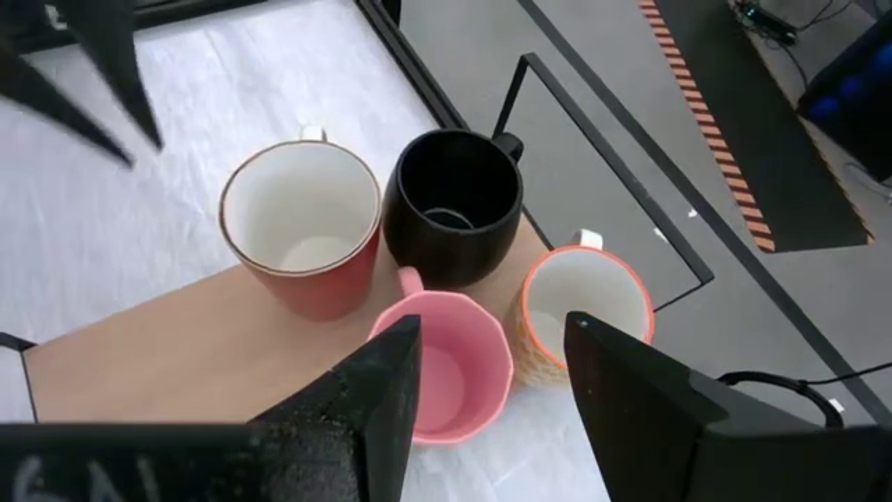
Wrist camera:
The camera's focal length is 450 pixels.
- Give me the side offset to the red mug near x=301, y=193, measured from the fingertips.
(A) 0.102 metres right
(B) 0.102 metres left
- B
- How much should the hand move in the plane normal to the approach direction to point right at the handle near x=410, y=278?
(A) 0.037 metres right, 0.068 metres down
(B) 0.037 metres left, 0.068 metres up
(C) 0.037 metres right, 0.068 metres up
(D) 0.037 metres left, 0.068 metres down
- D
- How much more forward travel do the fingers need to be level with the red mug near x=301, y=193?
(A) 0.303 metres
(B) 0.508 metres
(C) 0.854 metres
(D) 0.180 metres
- D
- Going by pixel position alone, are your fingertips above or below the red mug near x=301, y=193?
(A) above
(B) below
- B
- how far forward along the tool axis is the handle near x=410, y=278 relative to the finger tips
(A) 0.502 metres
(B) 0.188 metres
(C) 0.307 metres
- B
